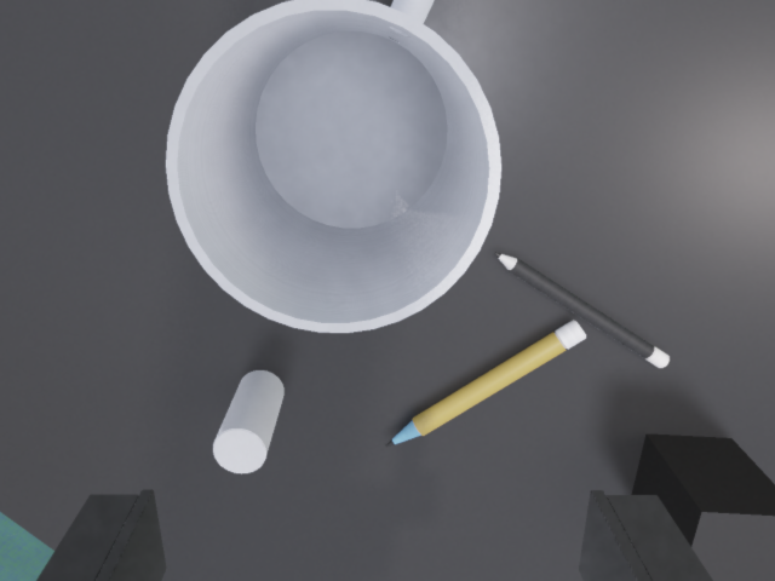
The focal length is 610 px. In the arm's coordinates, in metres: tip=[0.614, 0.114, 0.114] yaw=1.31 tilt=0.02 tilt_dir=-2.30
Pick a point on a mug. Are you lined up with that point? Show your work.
Mug: pixel (333, 164)
Going straight down, the gripper lands at: (377, 233)
Offset right in the picture ≈ -0.019 m
Offset up in the picture ≈ 0.032 m
Picture right, in the arm's axes = (cos(yaw), sin(yaw)) = (cos(1.31), sin(1.31)) = (0.258, 0.966)
Picture up, in the arm's axes = (-sin(yaw), cos(yaw)) = (-0.966, 0.258)
Move = offset right * picture right + offset up * picture up = -0.019 * (0.258, 0.966) + 0.032 * (-0.966, 0.258) = (-0.036, -0.010) m
Goal = tip + move = (0.614, 0.114) + (-0.036, -0.010) = (0.578, 0.104) m
Length of the move = sqrt((-0.036)^2 + (-0.010)^2) = 0.037 m
Lined up (within 0.02 m)? 0.037 >= 0.02, so no
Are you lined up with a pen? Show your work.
Pen: pixel (492, 381)
Going straight down, the gripper lands at: (377, 233)
Offset right in the picture ≈ 0.055 m
Offset up in the picture ≈ -0.071 m
Picture right, in the arm's axes = (cos(yaw), sin(yaw)) = (cos(1.31), sin(1.31)) = (0.258, 0.966)
Picture up, in the arm's axes = (-sin(yaw), cos(yaw)) = (-0.966, 0.258)
Move = offset right * picture right + offset up * picture up = 0.055 * (0.258, 0.966) + (-0.071) * (-0.966, 0.258) = (0.083, 0.035) m
Goal = tip + move = (0.614, 0.114) + (0.083, 0.035) = (0.697, 0.149) m
Length of the move = sqrt(0.083^2 + 0.035^2) = 0.090 m
Lined up (within 0.02 m)? 0.090 >= 0.02, so no
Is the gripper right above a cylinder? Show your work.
Cylinder: pixel (250, 423)
Going straight down, the gripper lands at: (377, 233)
Offset right in the picture ≈ -0.054 m
Offset up in the picture ≈ -0.071 m
Picture right, in the arm's axes = (cos(yaw), sin(yaw)) = (cos(1.31), sin(1.31)) = (0.258, 0.966)
Picture up, in the arm's axes = (-sin(yaw), cos(yaw)) = (-0.966, 0.258)
Move = offset right * picture right + offset up * picture up = -0.054 * (0.258, 0.966) + (-0.071) * (-0.966, 0.258) = (0.055, -0.070) m
Goal = tip + move = (0.614, 0.114) + (0.055, -0.070) = (0.669, 0.044) m
Length of the move = sqrt(0.055^2 + (-0.070)^2) = 0.089 m
Lined up (within 0.02 m)? 0.089 >= 0.02, so no
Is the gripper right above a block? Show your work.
Block: pixel (721, 505)
Going straight down, the gripper lands at: (377, 233)
Offset right in the picture ≈ 0.148 m
Offset up in the picture ≈ -0.106 m
Picture right, in the arm's axes = (cos(yaw), sin(yaw)) = (cos(1.31), sin(1.31)) = (0.258, 0.966)
Picture up, in the arm's axes = (-sin(yaw), cos(yaw)) = (-0.966, 0.258)
Move = offset right * picture right + offset up * picture up = 0.148 * (0.258, 0.966) + (-0.106) * (-0.966, 0.258) = (0.141, 0.116) m
Goal = tip + move = (0.614, 0.114) + (0.141, 0.116) = (0.755, 0.230) m
Length of the move = sqrt(0.141^2 + 0.116^2) = 0.183 m
Lined up (within 0.02 m)? 0.183 >= 0.02, so no
